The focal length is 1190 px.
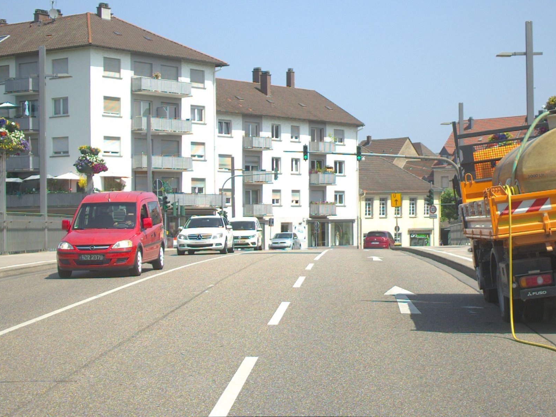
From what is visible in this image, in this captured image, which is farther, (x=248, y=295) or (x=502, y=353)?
(x=248, y=295)

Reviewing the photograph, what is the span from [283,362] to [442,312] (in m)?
5.28

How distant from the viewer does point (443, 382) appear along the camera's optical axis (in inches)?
380

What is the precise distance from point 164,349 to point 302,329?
87.5 inches

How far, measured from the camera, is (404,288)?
19.5m

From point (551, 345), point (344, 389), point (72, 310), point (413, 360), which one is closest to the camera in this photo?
point (344, 389)

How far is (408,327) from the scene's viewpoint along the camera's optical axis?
1372 cm

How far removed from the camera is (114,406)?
8.50m

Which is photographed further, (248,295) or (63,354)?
(248,295)

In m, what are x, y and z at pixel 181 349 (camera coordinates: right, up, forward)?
(-0.94, -1.37, 11.67)

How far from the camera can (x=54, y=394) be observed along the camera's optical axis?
901 cm

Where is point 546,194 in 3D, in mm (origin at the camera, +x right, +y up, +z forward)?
(2955, 157, 13070)

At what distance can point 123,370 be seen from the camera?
10.3 metres

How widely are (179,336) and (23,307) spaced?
483cm

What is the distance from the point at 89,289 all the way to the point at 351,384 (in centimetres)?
1098

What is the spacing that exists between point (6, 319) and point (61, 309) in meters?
1.40

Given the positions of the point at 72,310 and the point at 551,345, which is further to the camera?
the point at 72,310

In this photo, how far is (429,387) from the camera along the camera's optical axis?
30.9ft

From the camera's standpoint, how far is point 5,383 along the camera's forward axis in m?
9.45

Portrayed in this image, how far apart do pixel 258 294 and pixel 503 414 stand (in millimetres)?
10252

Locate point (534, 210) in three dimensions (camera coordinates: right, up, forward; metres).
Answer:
(2.74, -0.02, 12.71)

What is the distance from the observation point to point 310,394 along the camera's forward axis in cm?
911

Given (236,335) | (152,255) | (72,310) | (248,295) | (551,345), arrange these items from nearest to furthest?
(551,345) < (236,335) < (72,310) < (248,295) < (152,255)
